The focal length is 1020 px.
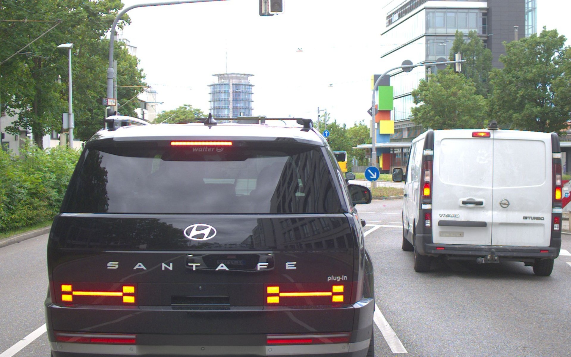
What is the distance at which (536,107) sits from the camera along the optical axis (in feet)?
209

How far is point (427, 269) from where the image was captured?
535 inches

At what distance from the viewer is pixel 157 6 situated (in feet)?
95.2

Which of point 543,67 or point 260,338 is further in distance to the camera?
point 543,67

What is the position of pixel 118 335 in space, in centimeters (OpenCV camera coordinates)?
(-85, 82, 523)

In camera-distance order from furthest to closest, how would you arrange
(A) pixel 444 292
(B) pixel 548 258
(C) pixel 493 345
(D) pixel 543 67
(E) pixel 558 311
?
1. (D) pixel 543 67
2. (B) pixel 548 258
3. (A) pixel 444 292
4. (E) pixel 558 311
5. (C) pixel 493 345

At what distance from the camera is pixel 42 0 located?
42430 millimetres

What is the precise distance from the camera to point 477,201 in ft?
42.5

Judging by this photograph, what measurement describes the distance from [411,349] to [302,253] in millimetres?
3419

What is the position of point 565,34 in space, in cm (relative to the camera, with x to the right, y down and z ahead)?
(1796, -886, 6503)

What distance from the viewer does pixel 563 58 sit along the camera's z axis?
65439 millimetres

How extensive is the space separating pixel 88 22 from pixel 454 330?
40.7 meters

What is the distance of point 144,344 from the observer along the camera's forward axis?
16.9 feet

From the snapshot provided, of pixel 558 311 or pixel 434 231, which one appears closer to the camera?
pixel 558 311

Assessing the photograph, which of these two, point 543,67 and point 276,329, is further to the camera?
point 543,67

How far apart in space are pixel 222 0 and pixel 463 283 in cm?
1758

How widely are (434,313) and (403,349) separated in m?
2.24

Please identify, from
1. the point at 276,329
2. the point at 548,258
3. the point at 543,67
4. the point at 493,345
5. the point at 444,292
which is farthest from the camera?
the point at 543,67

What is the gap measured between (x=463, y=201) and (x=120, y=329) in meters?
8.39

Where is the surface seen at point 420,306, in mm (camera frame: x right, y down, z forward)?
(1447, 1379, 10724)

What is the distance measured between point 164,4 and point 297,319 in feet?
81.1

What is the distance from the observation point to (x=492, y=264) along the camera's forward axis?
12.9 meters

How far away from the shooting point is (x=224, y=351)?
17.1 feet
